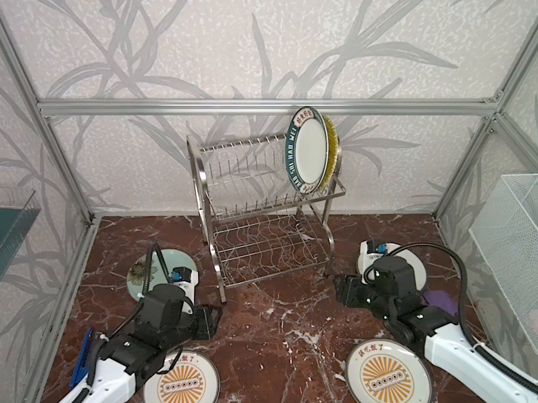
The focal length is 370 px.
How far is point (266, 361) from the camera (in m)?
0.92
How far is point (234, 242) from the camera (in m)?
1.10
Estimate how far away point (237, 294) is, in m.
1.04
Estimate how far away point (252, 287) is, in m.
1.06
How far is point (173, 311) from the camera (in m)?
0.62
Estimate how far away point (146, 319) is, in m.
0.61
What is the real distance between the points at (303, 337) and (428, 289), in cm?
39.3
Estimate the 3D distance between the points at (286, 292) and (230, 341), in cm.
21.8
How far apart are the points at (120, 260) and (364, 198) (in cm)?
81.8
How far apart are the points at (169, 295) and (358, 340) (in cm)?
55.8
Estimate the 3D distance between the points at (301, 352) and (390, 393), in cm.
22.3
